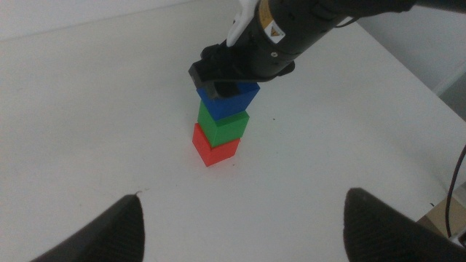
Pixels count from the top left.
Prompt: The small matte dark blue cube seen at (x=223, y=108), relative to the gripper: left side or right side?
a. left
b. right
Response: a.

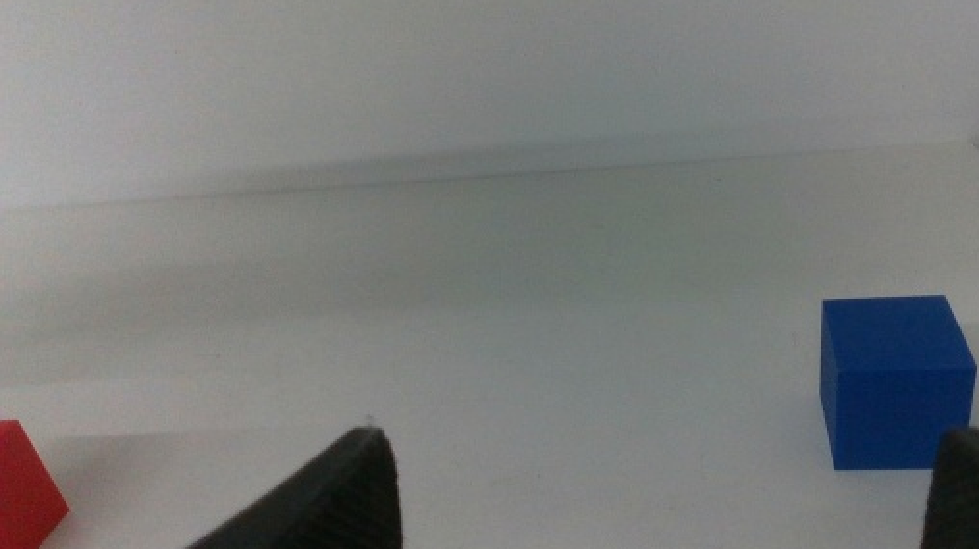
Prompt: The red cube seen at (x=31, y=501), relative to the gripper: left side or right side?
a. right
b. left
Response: b.

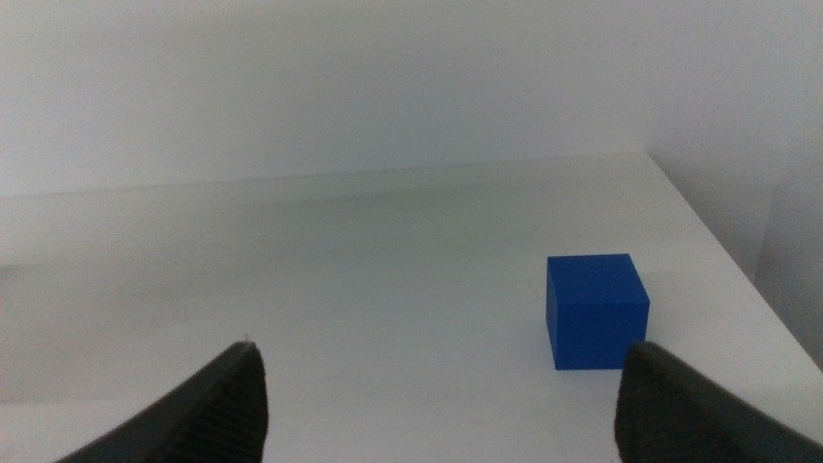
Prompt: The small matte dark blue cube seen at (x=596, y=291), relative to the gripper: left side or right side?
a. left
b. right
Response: b.

